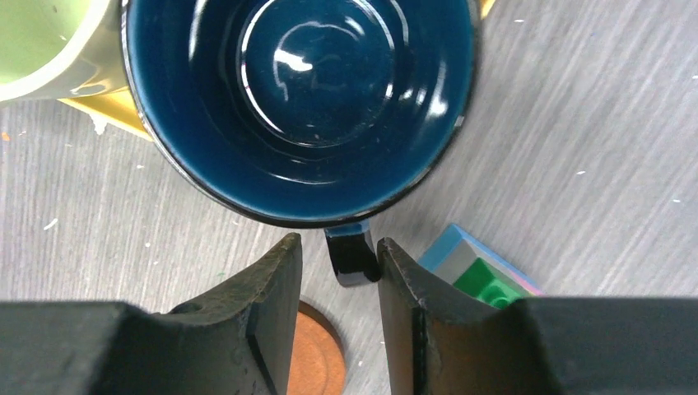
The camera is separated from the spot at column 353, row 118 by 162 millimetres.
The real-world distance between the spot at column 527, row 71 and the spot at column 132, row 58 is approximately 170 millimetres.
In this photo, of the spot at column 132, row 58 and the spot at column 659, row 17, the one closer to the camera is the spot at column 132, row 58.
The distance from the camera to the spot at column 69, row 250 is 196 millimetres.
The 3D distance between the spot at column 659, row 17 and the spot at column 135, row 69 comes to 226 millimetres.
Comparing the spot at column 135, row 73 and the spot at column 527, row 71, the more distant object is the spot at column 527, row 71.
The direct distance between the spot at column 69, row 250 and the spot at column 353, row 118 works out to 174 millimetres.
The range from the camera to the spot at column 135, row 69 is 85 millimetres.
